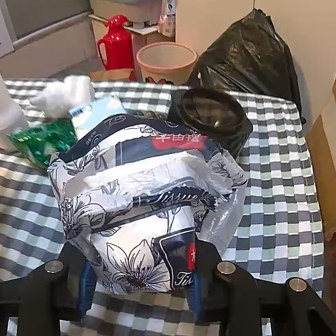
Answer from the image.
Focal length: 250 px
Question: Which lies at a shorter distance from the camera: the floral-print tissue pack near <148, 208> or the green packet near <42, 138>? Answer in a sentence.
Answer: In this photo, of the floral-print tissue pack near <148, 208> and the green packet near <42, 138>, the one closer to the camera is the floral-print tissue pack.

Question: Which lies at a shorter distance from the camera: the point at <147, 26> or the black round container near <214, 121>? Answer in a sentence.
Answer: In this photo, of the point at <147, 26> and the black round container near <214, 121>, the one closer to the camera is the black round container near <214, 121>.

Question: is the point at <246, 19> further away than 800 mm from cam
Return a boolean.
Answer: False

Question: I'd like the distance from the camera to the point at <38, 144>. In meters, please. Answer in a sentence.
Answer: The point at <38, 144> appears at a camera distance of 0.201 m.

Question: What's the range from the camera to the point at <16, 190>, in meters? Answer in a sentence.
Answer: The estimated depth of the point at <16, 190> from the camera is 0.198 m.

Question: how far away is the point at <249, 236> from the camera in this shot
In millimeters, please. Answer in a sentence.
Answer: Relative to the camera, the point at <249, 236> sits at a depth of 174 mm.

